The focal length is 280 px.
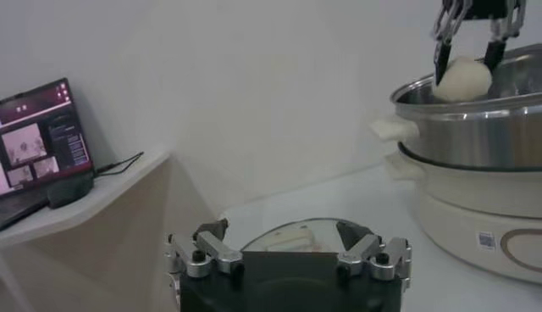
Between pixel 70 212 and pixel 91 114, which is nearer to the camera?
pixel 70 212

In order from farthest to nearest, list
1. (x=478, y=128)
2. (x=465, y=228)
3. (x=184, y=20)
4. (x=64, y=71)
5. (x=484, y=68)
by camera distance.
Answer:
(x=64, y=71), (x=184, y=20), (x=484, y=68), (x=465, y=228), (x=478, y=128)

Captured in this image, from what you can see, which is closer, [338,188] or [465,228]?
[465,228]

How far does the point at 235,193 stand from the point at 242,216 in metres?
0.089

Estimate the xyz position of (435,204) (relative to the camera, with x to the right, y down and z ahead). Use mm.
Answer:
(216, 63, 366)

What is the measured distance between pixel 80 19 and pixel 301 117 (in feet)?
1.884

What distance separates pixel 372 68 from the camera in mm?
638

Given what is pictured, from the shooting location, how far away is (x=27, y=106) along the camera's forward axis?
701mm

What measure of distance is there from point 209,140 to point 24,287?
833mm

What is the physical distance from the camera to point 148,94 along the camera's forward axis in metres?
0.697

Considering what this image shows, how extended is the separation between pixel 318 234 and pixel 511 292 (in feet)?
0.913

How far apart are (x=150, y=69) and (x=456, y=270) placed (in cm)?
72.3

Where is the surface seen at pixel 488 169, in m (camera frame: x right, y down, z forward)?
(0.218, 0.013, 0.279)

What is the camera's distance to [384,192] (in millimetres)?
584

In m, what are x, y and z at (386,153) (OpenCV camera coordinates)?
(0.286, -0.010, 0.695)

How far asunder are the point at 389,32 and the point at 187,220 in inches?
27.81

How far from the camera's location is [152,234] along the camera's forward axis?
0.819 m

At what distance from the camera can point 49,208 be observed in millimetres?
528

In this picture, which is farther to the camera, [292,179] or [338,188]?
[292,179]

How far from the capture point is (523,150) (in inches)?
10.05

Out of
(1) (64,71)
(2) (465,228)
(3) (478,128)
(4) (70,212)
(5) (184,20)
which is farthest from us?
(1) (64,71)

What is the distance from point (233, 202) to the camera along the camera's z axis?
0.771m

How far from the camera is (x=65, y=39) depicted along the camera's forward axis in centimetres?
67.1
